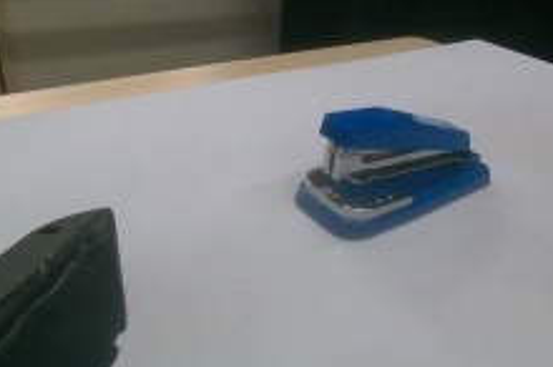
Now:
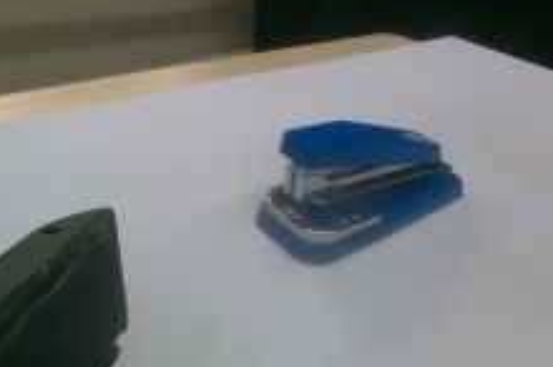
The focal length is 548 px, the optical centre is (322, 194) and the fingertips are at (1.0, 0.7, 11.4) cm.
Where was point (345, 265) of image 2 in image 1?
[380, 242]
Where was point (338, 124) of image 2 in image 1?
[374, 110]
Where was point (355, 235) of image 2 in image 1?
[390, 213]
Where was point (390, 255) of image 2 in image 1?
[423, 235]
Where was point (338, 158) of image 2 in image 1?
[374, 140]
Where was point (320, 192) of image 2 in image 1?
[356, 173]
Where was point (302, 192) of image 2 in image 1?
[340, 172]
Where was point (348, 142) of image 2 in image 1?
[383, 126]
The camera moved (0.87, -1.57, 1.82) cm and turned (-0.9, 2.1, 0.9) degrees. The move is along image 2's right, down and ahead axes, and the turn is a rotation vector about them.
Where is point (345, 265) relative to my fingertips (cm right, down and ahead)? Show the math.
Same point in image 1: (380, 242)
Lens distortion: small
Corrected for the turn = (380, 242) rotated by (0.9, -2.1, -0.9) degrees = (360, 232)
Disparity in y = 232 - 265 = -33 px
Pixels from centre = 232 - 194 = 38 px
Depth = (focal length * move down - pixels from centre * move ahead) / disparity = (548 * (-1.57) - 38 * 1.82) / (-33) = (-860.36 - 69.16) / (-33) = -929.52 / (-33) = 28.2 cm
Right of the camera = (x - centre x) * depth / focal length = (345 - 322) * 28.2 / 548 = 1.2 cm
Down from the camera = (y - centre y) * depth / focal length = (265 - 194) * 28.2 / 548 = 3.7 cm
From the fingertips = (right, down, depth) - fingertips = (1.2, 3.7, 28.2) - (1.0, 0.7, 11.4) = (0.2, 3.0, 16.8) cm
Would closing now pinch that exact spot? no
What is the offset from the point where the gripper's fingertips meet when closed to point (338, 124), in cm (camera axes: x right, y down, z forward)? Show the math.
Same point in image 1: (374, 110)
Lens distortion: small
Corrected for the turn = (374, 110) rotated by (0.9, -2.1, -0.9) degrees = (353, 101)
Disparity in y = 101 - 124 = -23 px
Pixels from centre = 101 - 194 = -93 px
Depth = (focal length * move down - pixels from centre * move ahead) / disparity = (548 * (-1.57) - (-93) * 1.82) / (-23) = (-860.36 - (-169.26)) / (-23) = -691.1 / (-23) = 30.0 cm
Right of the camera = (x - centre x) * depth / focal length = (338 - 322) * 30.0 / 548 = 0.9 cm
Down from the camera = (y - centre y) * depth / focal length = (124 - 194) * 30.0 / 548 = -3.8 cm
From the fingertips = (right, down, depth) - fingertips = (0.9, -3.8, 30.0) - (1.0, 0.7, 11.4) = (-0.1, -4.5, 18.6) cm
Would closing now pinch that exact spot? no
